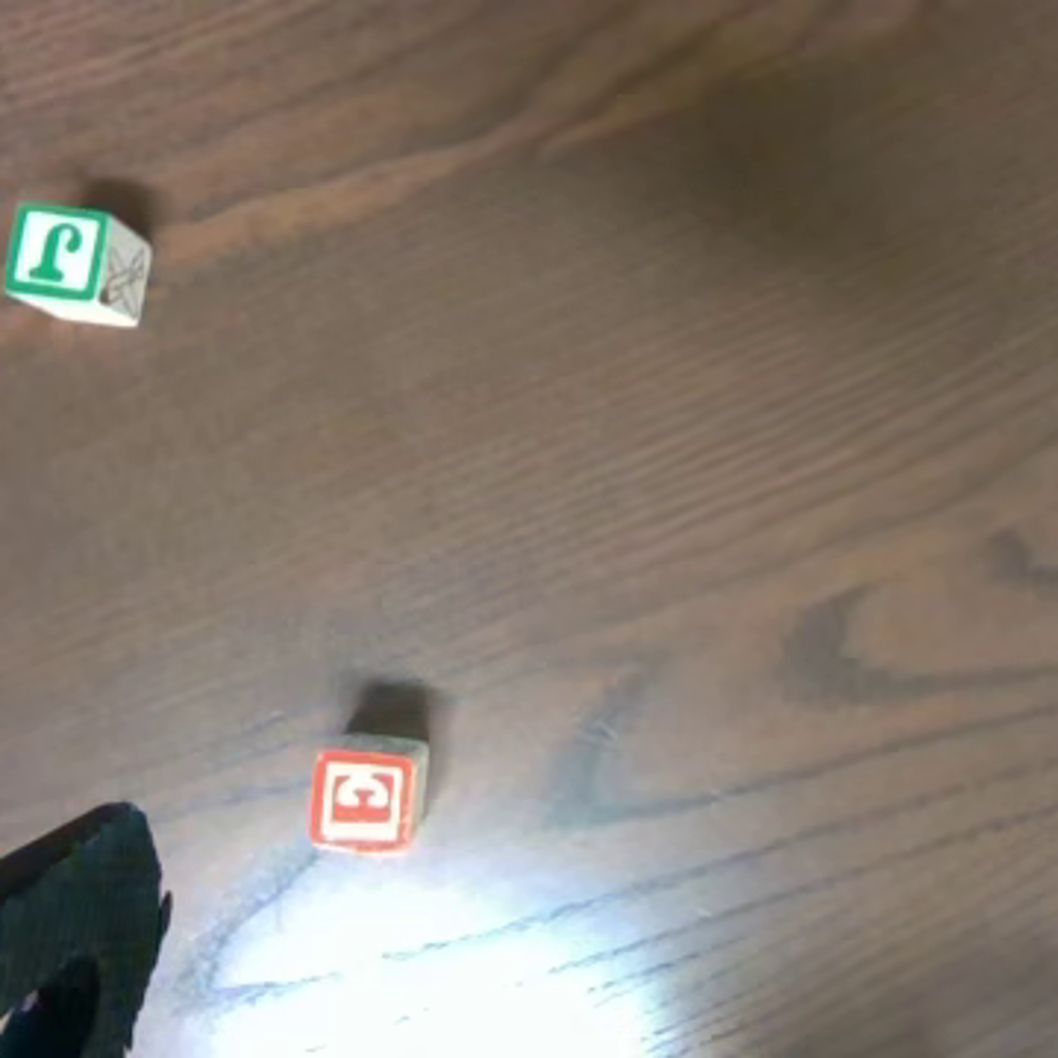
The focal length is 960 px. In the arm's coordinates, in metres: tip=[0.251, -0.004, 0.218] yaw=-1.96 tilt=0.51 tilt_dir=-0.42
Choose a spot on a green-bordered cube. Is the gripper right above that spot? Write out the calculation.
Green-bordered cube: pixel (72, 263)
Spot straight below the gripper: (598, 683)
Gap right in the image ≈ -0.165 m
Gap up in the image ≈ 0.132 m
Image right, in the arm's axes = (cos(yaw), sin(yaw)) = (cos(-1.96), sin(-1.96)) = (-0.379, -0.925)
Image up, in the arm's axes = (-sin(yaw), cos(yaw)) = (0.925, -0.379)
Move = gap right × image right + gap up × image up = -0.165 × (-0.379, -0.925) + 0.132 × (0.925, -0.379) = (0.185, 0.103) m
New position = tip + move = (0.251, -0.004) + (0.185, 0.103) = (0.436, 0.099) m
Length of the move = √(0.185² + 0.103²) = 0.212 m
Lined up (within 0.02 m)? 0.212 ≥ 0.02, so no
